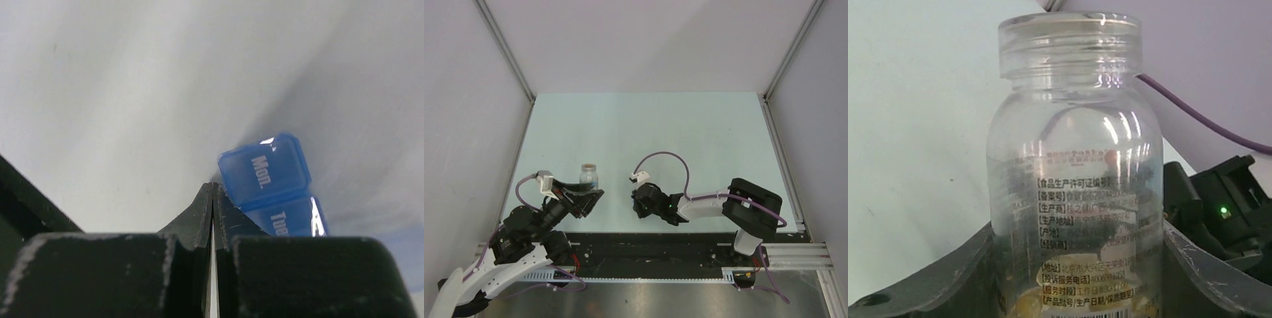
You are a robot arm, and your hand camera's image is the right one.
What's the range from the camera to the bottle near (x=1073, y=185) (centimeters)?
Somewhere near 9.7cm.
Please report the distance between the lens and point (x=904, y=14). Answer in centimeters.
Close to 68.9cm.
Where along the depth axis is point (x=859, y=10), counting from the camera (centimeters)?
It's 63.7cm away.
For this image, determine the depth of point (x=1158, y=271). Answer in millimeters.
I'd say 111mm.
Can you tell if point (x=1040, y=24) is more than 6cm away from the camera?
Yes.
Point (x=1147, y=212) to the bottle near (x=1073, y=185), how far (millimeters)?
Somewhere around 23mm.
